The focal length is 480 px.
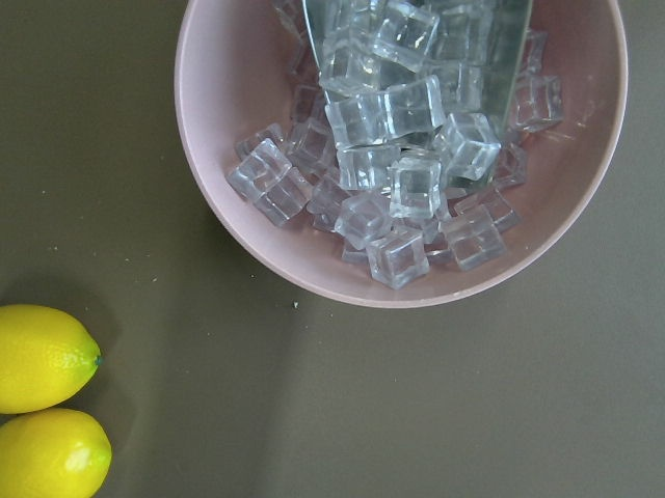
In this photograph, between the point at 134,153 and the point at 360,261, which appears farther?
the point at 134,153

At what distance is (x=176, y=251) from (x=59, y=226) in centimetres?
8.5

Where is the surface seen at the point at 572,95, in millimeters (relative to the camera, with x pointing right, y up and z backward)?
(120, 77, -243)

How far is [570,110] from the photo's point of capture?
24.4cm

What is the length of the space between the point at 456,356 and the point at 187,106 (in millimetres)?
229

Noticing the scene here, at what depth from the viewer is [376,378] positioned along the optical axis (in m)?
0.330

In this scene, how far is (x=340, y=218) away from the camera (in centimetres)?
24.9

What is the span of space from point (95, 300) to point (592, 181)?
317mm

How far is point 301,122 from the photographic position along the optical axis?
0.929 feet

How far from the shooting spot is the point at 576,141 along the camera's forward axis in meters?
0.236

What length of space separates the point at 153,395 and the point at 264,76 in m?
0.233

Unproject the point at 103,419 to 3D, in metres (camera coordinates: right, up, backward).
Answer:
(-0.167, -0.125, -0.348)

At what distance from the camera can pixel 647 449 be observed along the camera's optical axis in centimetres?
32.1

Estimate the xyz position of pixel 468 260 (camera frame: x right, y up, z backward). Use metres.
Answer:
(0.067, -0.007, -0.241)

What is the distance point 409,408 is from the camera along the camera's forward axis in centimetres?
33.0

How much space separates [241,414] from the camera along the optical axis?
1.115 feet

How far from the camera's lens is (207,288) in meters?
0.332

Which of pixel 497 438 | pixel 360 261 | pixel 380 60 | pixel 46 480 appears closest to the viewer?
pixel 380 60

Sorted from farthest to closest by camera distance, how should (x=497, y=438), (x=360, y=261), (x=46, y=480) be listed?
(x=497, y=438) > (x=46, y=480) > (x=360, y=261)

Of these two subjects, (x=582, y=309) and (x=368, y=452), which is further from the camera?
(x=368, y=452)

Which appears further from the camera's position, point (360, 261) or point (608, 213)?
point (608, 213)

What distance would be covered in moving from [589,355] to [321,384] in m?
0.180

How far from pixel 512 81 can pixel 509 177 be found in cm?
6.8
